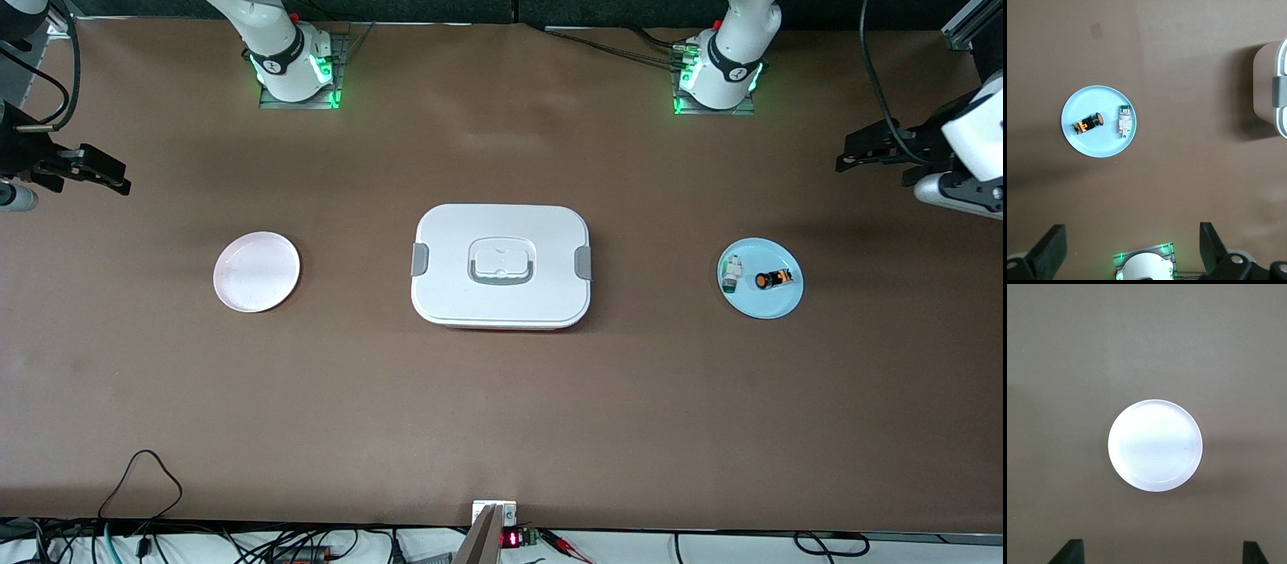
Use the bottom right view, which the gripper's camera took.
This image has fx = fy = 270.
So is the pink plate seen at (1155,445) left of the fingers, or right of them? Left, no doubt.
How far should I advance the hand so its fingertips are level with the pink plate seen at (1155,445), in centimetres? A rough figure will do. 39 cm or so.
